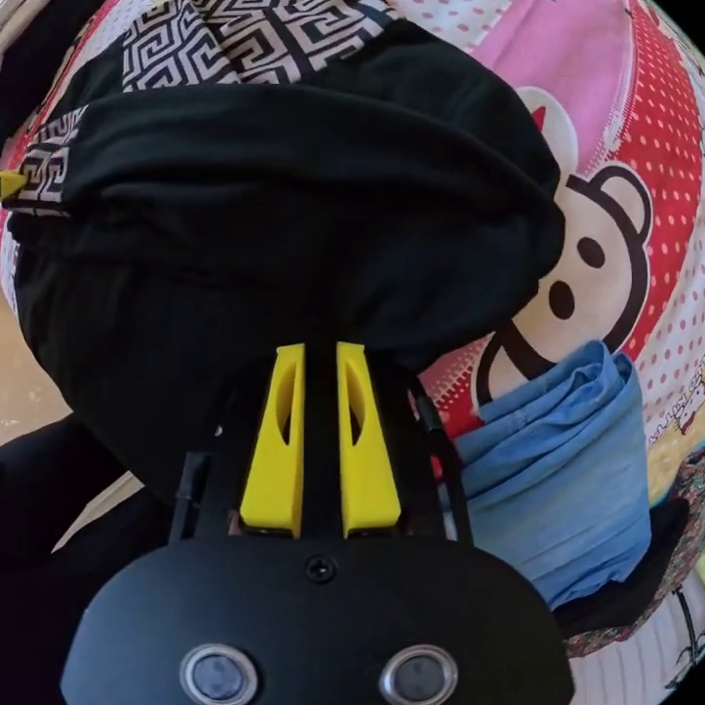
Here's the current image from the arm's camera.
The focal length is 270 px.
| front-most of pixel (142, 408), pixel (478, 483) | pixel (478, 483) |
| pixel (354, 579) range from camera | 4.2 centimetres |
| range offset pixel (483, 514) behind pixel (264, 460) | 8.6 centimetres |
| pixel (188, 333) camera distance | 15.9 centimetres |
